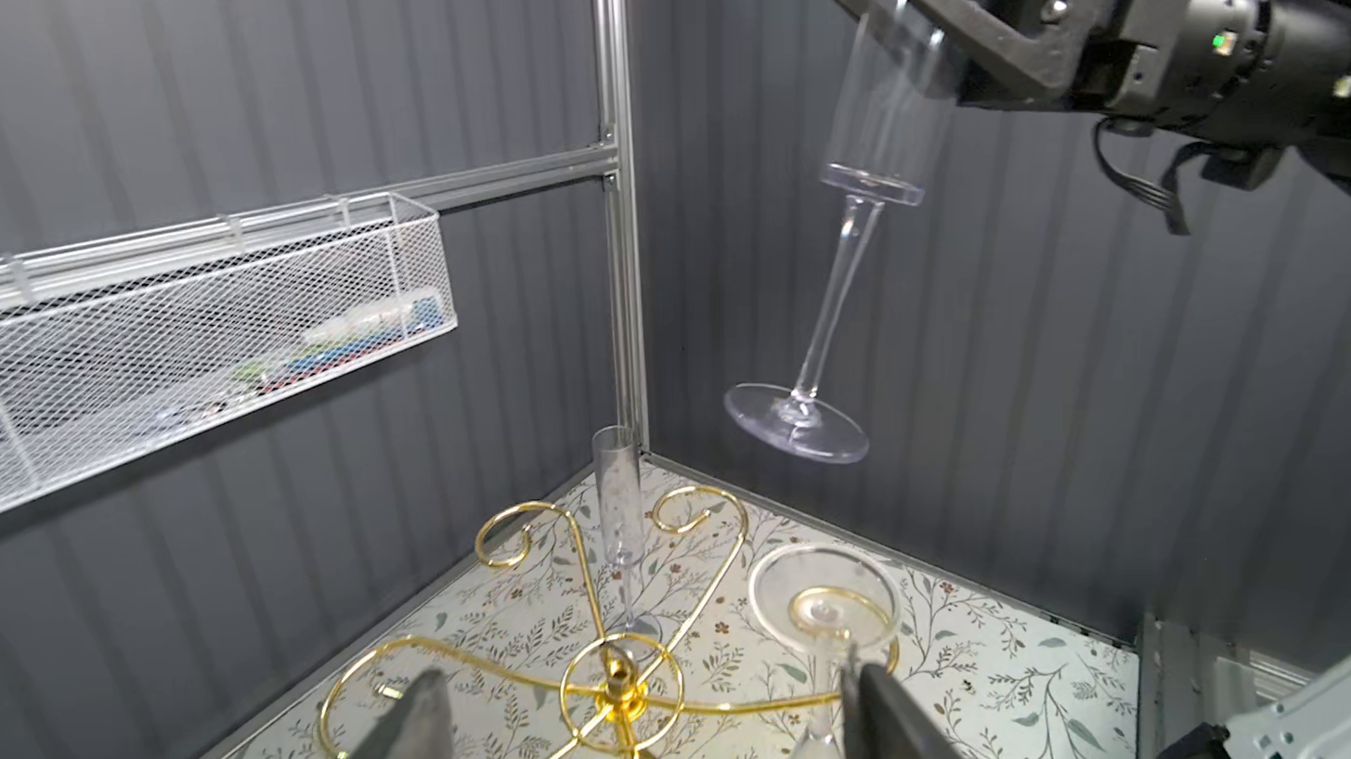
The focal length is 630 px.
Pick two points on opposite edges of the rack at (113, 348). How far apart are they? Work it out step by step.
Actual span ≈ 16.5 cm
Edges: (94, 243), (134, 457)
Span in the image = sqrt((134 - 94)^2 + (457 - 243)^2) = 218 px
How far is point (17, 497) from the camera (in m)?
0.386
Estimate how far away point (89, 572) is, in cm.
53.0
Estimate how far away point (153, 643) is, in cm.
57.9
